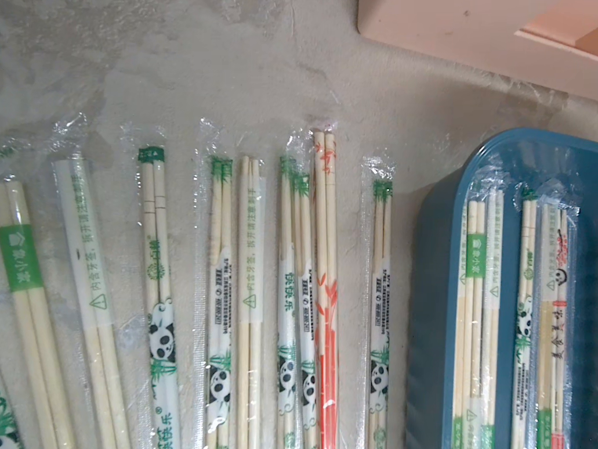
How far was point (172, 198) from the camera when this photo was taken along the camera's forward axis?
21.9 centimetres

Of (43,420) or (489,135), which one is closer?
(43,420)

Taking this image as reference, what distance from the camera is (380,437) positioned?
0.719 feet

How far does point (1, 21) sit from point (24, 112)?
39 mm

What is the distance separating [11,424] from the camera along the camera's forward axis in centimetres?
19.6

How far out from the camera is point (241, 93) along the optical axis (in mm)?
230

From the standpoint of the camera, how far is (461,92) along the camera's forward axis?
0.252 meters

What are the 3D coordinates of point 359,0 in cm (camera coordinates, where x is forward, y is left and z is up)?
(23.8, -3.8, 12.3)

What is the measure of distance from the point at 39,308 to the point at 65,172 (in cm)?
5.9

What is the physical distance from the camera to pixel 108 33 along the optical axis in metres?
0.224

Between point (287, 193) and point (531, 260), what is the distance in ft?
0.551

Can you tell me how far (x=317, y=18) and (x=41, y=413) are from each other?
0.234 metres

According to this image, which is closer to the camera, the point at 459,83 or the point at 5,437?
the point at 5,437

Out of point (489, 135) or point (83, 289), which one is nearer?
point (83, 289)

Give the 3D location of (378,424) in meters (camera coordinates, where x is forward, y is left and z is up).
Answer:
(0.219, -0.047, -0.112)

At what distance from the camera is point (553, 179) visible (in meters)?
0.227

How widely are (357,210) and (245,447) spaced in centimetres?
13.6

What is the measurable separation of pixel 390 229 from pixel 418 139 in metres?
0.059

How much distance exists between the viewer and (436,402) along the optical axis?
0.173 m

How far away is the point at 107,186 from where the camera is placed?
0.215 metres

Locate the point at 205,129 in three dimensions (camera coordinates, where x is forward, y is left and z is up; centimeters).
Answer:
(22.4, 4.5, 4.5)
